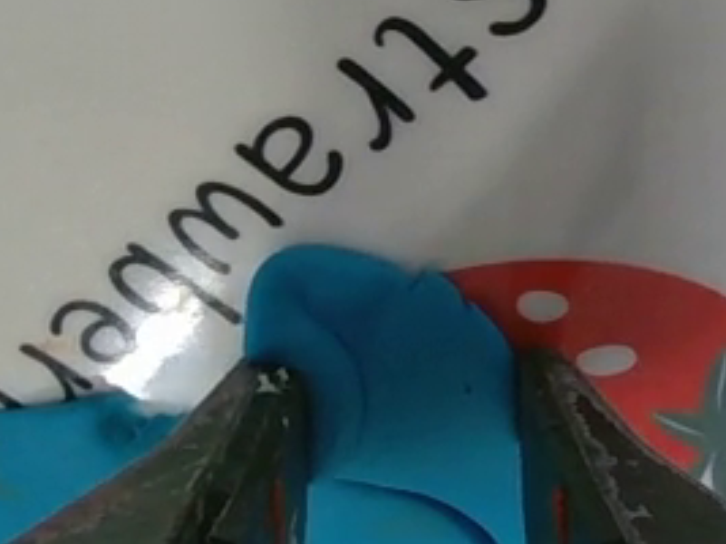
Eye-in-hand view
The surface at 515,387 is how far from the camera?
I'd say 14.7 cm.
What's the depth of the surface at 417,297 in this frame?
The camera is 14.0 cm from the surface at 417,297.
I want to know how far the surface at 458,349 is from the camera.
Roughly 14.4 cm.
